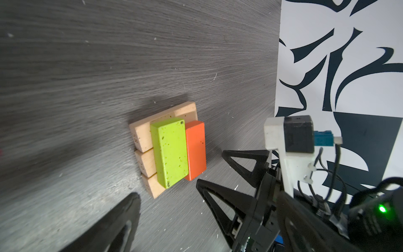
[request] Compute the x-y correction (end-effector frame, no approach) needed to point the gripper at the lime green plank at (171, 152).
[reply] left by 3.2 centimeters / up by 0.1 centimeters
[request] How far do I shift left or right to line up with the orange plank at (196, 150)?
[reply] left by 1.0 centimeters
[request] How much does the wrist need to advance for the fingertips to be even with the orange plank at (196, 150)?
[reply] ~6.7 centimeters
